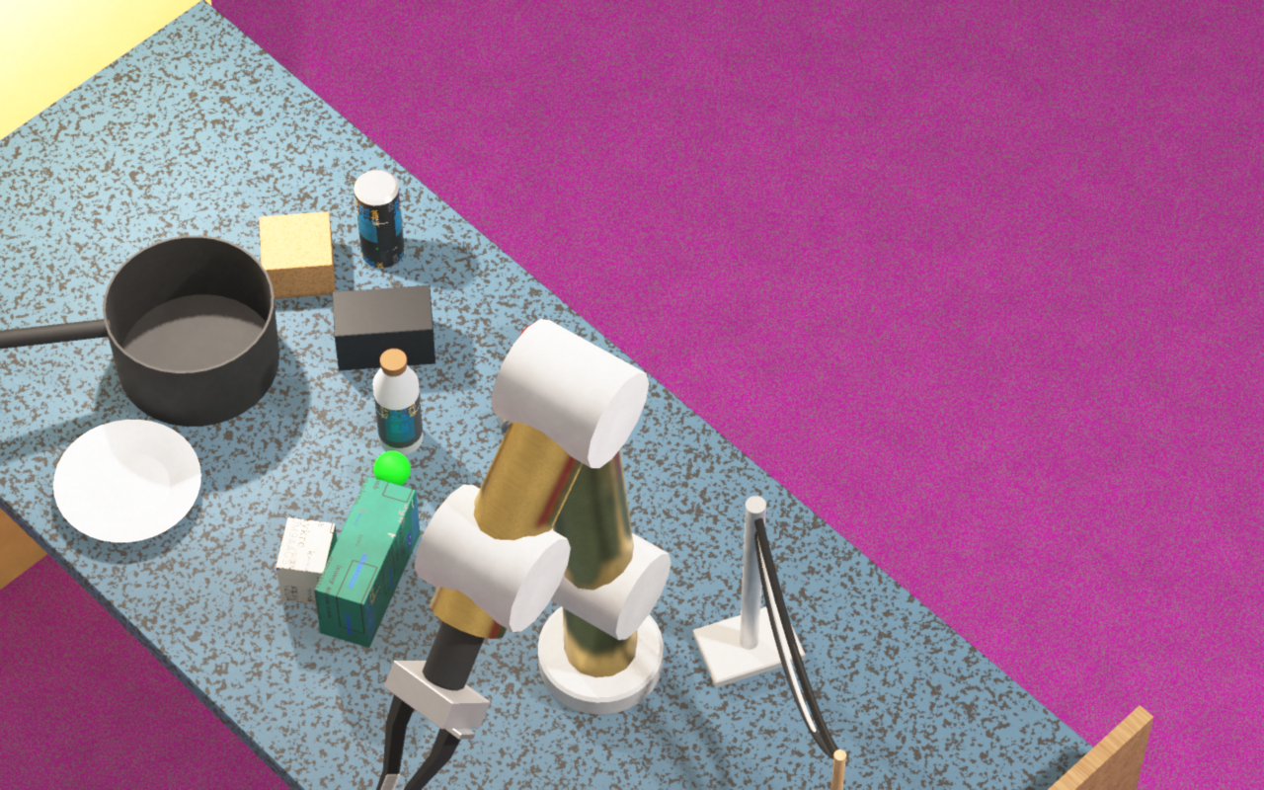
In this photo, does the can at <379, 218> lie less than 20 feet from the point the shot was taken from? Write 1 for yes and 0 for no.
1
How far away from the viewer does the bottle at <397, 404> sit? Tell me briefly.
Around 13.4 feet.
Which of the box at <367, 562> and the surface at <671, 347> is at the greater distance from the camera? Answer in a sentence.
My answer is the surface at <671, 347>.
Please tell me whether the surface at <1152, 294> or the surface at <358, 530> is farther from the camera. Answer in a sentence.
The surface at <1152, 294>, it's more distant.
